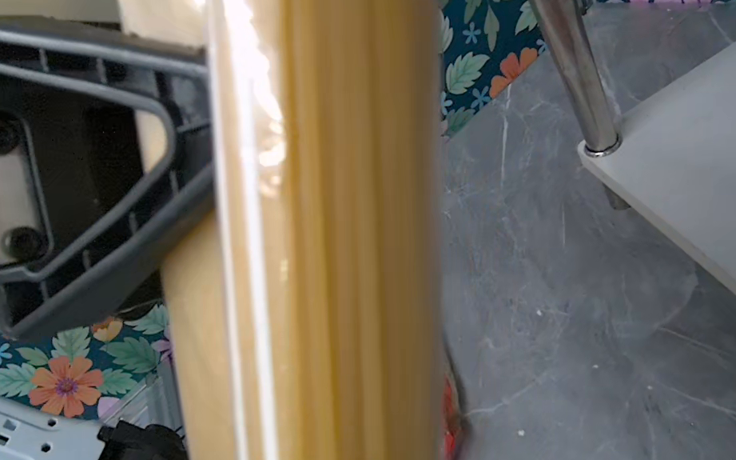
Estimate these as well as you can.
In three-dimensional space, how far apart are the surface at (x=633, y=429) and the surface at (x=677, y=35)? [inches]
Answer: 18.3 inches.
Which is nearer to the camera, would you say: the surface at (x=564, y=15) or the surface at (x=240, y=439)?
Answer: The surface at (x=240, y=439).
depth of the surface at (x=505, y=210)
[inches]
Answer: 23.2 inches.
